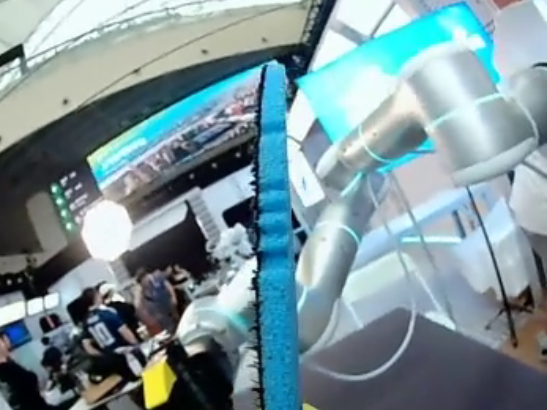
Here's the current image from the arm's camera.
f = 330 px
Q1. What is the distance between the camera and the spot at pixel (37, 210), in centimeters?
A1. 592.5

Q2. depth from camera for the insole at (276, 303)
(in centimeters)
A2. 6.3

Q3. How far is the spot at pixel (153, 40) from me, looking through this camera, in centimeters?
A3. 479.0

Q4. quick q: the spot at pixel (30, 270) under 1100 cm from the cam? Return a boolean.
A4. True

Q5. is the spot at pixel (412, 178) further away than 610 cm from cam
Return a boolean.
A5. False

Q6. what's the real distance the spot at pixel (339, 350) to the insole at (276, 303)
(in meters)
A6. 0.995

